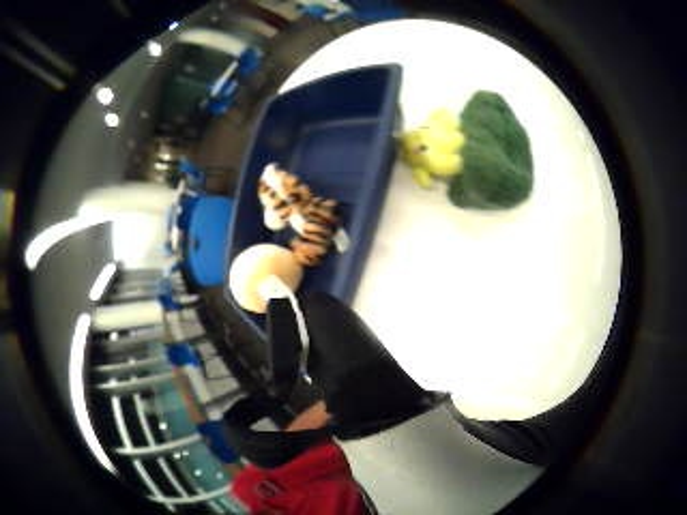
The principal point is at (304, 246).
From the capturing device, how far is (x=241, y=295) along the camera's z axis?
9.31 inches
